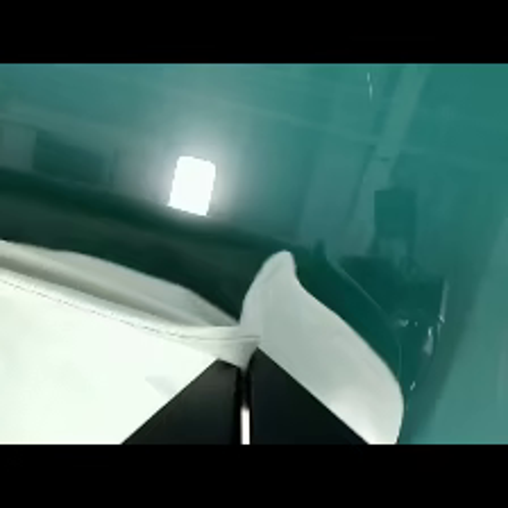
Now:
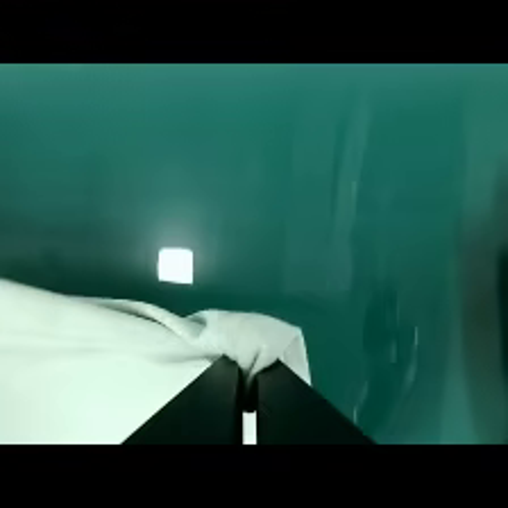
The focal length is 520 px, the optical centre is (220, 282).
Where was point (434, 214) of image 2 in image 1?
out of view
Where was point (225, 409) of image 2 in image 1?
on the gripper
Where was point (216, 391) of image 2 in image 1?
on the gripper
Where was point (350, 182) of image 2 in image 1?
out of view
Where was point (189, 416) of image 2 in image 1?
on the gripper
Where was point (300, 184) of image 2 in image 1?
out of view
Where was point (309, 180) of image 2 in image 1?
out of view
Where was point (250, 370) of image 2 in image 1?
on the gripper
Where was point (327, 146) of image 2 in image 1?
out of view
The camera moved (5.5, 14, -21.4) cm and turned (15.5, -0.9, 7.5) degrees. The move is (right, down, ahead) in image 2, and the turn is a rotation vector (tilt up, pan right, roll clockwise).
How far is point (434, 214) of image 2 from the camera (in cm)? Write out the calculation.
Same point in image 1: out of view, so can't triangulate
Depth by eye ~ 36.5 cm
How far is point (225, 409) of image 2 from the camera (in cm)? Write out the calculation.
Same point in image 1: it moves with the camera, so can't triangulate
Depth by eye ~ 11.8 cm
